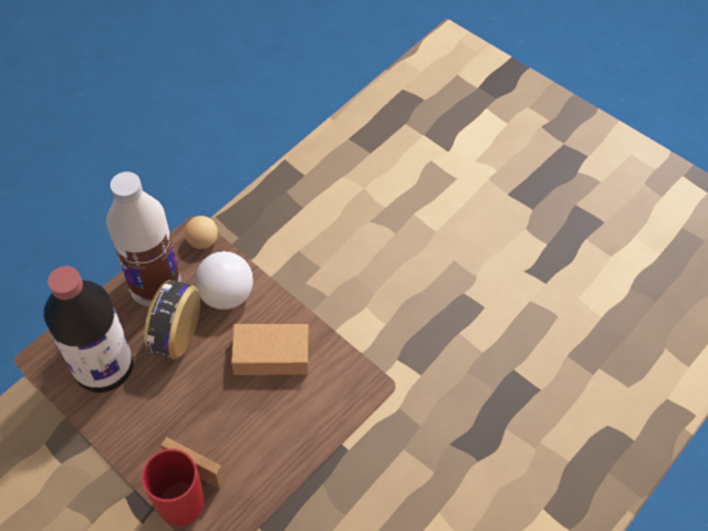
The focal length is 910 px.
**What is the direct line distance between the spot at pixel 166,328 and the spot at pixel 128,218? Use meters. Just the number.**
0.125

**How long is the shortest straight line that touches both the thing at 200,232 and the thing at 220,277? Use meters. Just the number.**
0.031

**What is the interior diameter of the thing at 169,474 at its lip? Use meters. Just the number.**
0.049

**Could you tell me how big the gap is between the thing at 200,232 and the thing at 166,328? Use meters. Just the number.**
0.073

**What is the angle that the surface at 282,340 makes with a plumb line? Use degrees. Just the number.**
90

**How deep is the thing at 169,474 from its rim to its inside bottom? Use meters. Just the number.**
0.086

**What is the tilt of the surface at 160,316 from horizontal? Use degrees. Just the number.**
26

